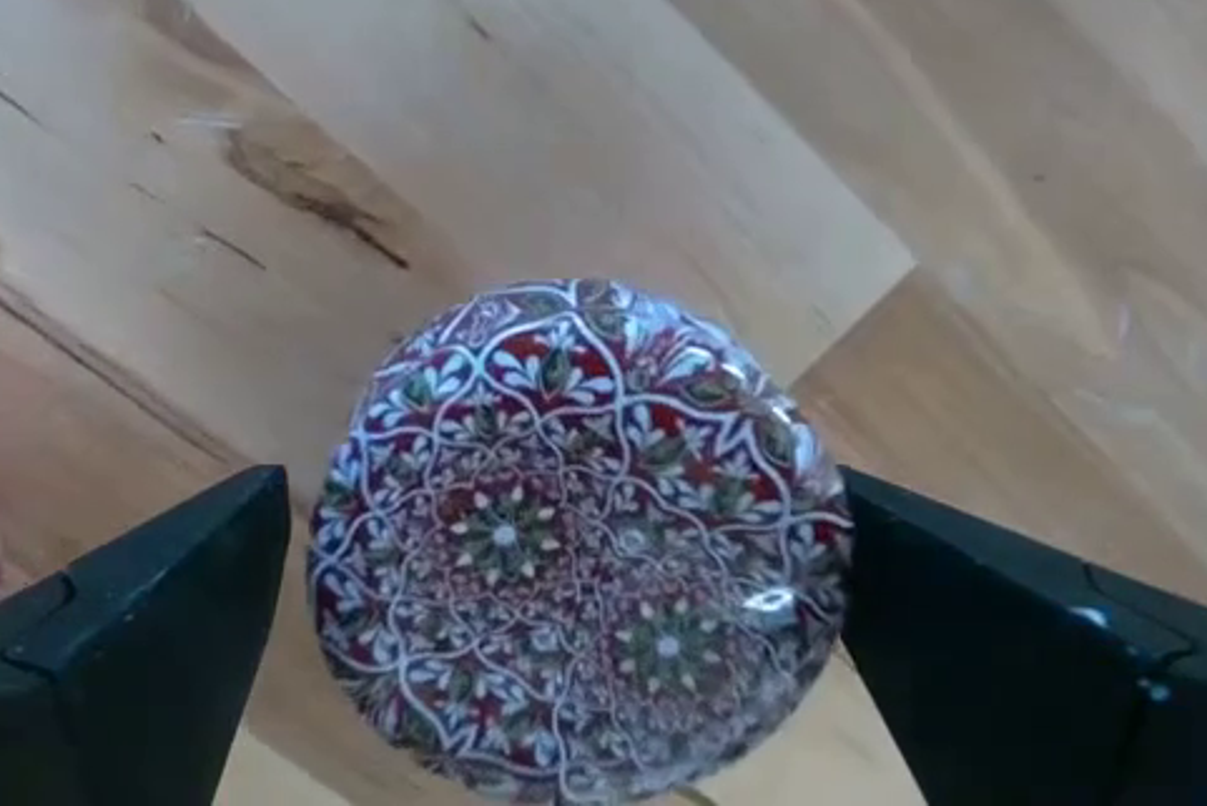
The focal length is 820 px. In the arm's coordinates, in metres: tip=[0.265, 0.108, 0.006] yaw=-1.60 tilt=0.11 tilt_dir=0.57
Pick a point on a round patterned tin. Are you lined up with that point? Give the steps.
Round patterned tin: at (583, 541)
Spot straight below the gripper: (563, 493)
Error right in the picture ≈ 0.001 m
Error up in the picture ≈ 0.005 m (measured in the arm's xy plane; from this camera angle, the point appears below the landing spot)
Picture right, in the arm's axes = (cos(yaw), sin(yaw)) = (cos(-1.60), sin(-1.60)) = (-0.029, -1.000)
Picture up, in the arm's axes = (-sin(yaw), cos(yaw)) = (1.000, -0.029)
Move = error right × picture right + error up × picture up = 0.001 × (-0.029, -1.000) + 0.005 × (1.000, -0.029) = (0.005, -0.001) m
New position = tip + move = (0.265, 0.108) + (0.005, -0.001) = (0.270, 0.107) m
Distance to move = √(0.005² + (-0.001)²) = 0.005 m
Lined up (within 0.02 m)? 0.005 < 0.02, so yes
